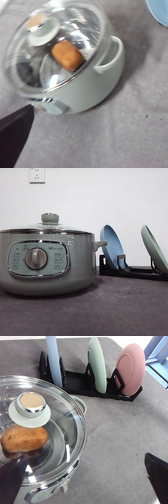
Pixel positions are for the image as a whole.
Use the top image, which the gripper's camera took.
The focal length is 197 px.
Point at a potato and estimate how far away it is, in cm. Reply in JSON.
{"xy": [67, 55], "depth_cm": 42.7}
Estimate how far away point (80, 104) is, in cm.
39.4
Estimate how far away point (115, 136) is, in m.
0.393
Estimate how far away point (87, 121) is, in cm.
43.5
